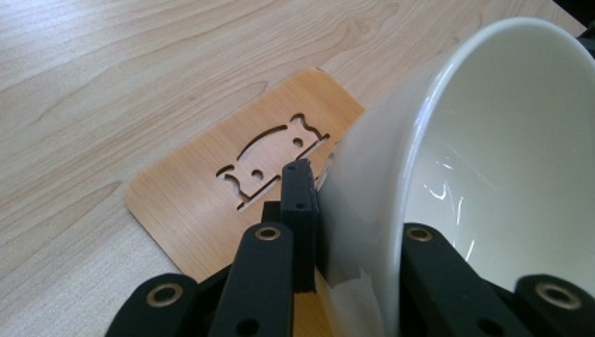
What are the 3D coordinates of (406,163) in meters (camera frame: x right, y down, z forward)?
(0.022, -0.001, 0.062)

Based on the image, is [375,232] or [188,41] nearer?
[375,232]

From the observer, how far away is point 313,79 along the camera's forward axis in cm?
19.4

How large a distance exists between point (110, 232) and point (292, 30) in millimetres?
168

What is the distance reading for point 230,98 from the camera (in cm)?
17.4

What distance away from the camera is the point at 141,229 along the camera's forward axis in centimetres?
13.2

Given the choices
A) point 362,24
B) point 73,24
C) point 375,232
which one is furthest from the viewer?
point 362,24

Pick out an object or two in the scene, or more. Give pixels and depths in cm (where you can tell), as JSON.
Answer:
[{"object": "mat", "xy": [202, 204], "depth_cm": 14.1}, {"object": "bowl", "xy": [490, 162]}]

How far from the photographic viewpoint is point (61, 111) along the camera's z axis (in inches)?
5.65

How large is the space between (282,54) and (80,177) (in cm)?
13.5

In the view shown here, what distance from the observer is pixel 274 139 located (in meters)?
0.167

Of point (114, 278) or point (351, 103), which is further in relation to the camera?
point (351, 103)

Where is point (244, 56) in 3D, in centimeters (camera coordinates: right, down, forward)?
(-3.3, -7.0, 19.0)

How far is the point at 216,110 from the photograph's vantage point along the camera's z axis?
0.550ft

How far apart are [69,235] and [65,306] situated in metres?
0.027

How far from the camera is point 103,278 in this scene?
0.120 meters

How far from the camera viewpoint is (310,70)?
0.196 meters

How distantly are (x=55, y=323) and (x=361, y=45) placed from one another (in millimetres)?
233
